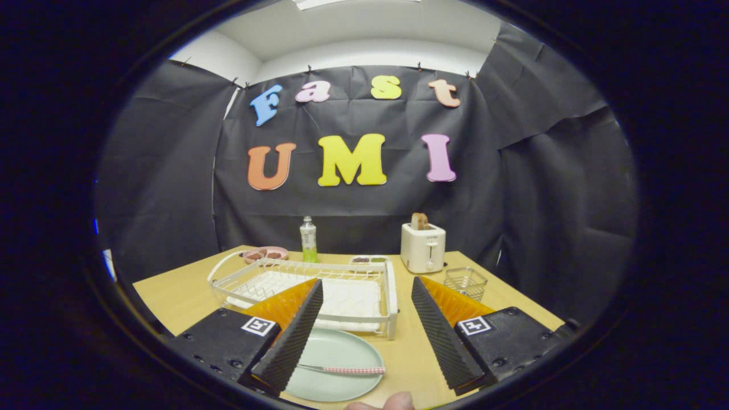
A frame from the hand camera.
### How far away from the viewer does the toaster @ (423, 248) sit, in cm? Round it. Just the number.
57

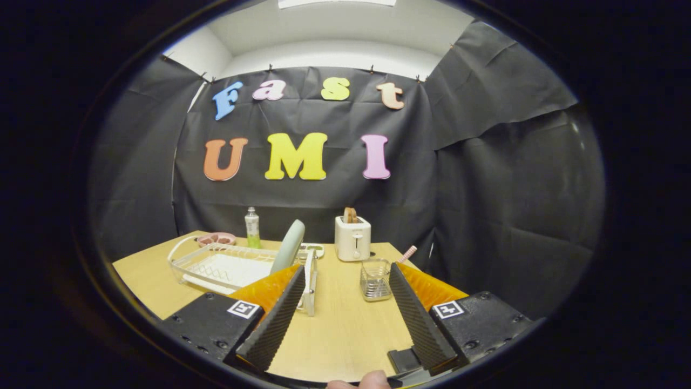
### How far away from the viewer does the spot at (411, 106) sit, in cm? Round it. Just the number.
104

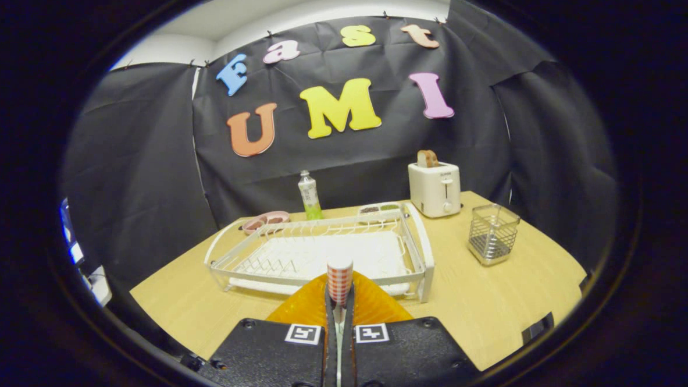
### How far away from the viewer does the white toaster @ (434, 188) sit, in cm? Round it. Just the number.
52

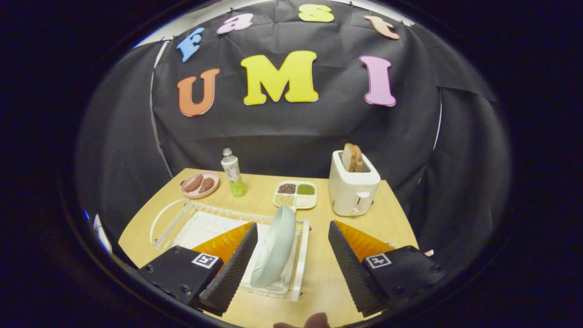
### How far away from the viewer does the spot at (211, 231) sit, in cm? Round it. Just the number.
38

